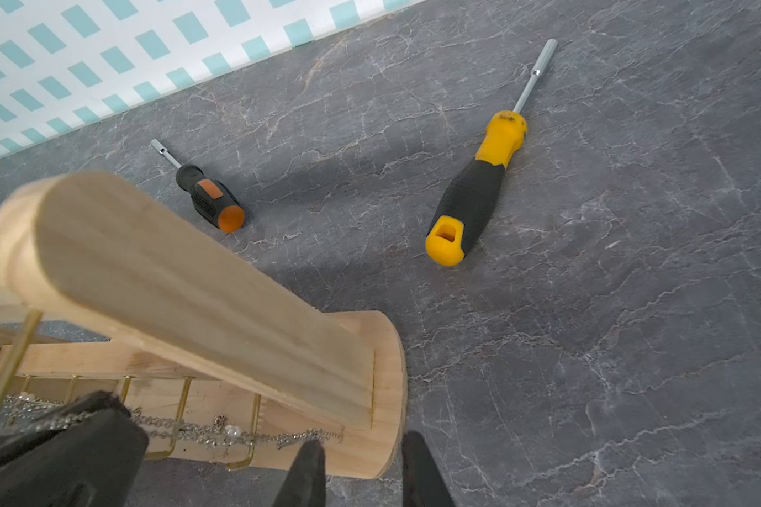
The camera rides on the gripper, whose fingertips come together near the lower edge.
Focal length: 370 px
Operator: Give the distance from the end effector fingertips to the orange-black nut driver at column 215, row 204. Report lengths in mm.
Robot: Roughly 269 mm.
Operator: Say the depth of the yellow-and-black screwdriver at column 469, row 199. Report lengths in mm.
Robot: Close to 234 mm.
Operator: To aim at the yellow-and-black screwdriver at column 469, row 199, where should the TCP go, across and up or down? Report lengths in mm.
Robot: Translate 67 mm right and 15 mm up.
